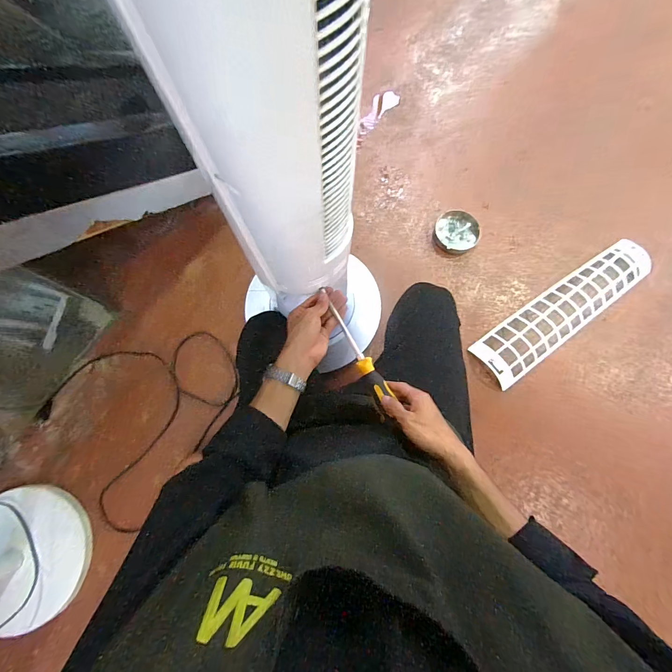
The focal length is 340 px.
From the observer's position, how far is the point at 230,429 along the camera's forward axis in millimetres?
454

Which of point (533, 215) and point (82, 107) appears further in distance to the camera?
point (533, 215)

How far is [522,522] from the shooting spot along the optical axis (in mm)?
402

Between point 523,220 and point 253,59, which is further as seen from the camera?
point 523,220

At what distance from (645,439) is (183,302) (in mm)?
1202

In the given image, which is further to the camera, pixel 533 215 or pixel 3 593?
pixel 533 215

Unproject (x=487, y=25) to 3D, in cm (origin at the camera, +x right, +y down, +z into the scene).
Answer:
(48.6, -99.4, 109.2)

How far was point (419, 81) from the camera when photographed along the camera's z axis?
3.360 feet

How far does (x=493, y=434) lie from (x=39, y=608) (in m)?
1.034

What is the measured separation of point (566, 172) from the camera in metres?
0.972

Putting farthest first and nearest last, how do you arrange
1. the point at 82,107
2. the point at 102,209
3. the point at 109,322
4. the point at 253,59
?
the point at 109,322, the point at 102,209, the point at 82,107, the point at 253,59

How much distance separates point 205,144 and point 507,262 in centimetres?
86.0

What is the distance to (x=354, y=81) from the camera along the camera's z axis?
0.255 metres

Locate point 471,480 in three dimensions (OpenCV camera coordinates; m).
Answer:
(0.166, 0.177, 0.418)

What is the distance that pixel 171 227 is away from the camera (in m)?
0.837

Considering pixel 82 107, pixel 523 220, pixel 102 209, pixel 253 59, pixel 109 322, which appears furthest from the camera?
pixel 523 220

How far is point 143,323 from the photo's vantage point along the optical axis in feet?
2.878

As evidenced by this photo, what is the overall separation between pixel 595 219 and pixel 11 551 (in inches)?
64.30

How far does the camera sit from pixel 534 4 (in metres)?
1.130

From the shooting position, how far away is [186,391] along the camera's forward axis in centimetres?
85.6

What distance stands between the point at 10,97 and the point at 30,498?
76.4 cm

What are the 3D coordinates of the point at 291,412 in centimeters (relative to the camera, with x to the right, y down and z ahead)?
(-6.4, 11.0, 48.6)

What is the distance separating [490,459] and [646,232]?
2.418 ft
